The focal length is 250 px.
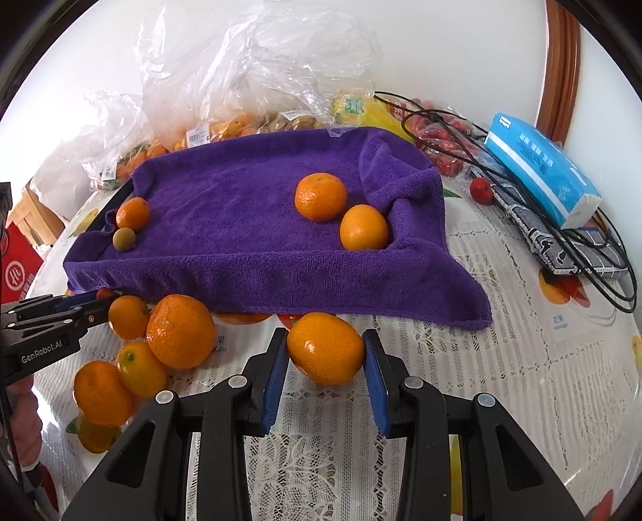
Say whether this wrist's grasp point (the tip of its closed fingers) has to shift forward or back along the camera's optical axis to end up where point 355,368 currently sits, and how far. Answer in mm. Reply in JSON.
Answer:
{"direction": "back", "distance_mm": 29}

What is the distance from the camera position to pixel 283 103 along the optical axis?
29.8 centimetres

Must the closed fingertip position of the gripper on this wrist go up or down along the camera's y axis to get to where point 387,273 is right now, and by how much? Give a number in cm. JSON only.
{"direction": "up", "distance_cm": 3.6}

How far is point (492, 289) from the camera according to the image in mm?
149

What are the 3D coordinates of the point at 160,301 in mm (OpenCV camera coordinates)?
(-94, 17, 118)

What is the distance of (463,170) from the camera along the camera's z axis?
233 millimetres

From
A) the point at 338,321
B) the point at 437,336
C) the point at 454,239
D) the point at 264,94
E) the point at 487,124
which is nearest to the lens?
the point at 338,321

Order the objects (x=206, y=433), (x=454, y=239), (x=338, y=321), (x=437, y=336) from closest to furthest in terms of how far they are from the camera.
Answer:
(x=206, y=433) < (x=338, y=321) < (x=437, y=336) < (x=454, y=239)

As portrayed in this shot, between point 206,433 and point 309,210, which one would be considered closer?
point 206,433

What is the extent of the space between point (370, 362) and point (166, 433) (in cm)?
7.8

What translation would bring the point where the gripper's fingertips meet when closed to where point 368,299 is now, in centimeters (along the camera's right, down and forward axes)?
(2.3, -2.2, 0.7)

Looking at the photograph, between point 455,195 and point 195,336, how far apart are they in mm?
246

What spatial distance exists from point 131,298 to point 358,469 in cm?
17.5

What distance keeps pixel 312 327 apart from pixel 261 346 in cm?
4.9

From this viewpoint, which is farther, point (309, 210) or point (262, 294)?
point (309, 210)

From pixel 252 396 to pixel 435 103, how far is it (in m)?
0.447

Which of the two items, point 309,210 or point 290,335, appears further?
point 309,210

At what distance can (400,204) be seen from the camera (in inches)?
6.07

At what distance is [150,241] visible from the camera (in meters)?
0.198

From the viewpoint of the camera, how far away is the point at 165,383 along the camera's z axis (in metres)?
0.113

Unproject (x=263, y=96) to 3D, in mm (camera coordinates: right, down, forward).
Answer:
(-86, -246, 274)

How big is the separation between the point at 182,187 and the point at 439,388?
325 mm

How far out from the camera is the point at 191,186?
25.5 centimetres

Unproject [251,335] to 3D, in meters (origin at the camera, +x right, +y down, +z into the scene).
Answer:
(-0.044, 0.038, 0.142)

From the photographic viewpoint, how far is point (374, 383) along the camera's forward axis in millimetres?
84

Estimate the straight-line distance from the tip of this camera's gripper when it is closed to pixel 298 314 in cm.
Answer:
2.8

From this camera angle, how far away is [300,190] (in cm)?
18.1
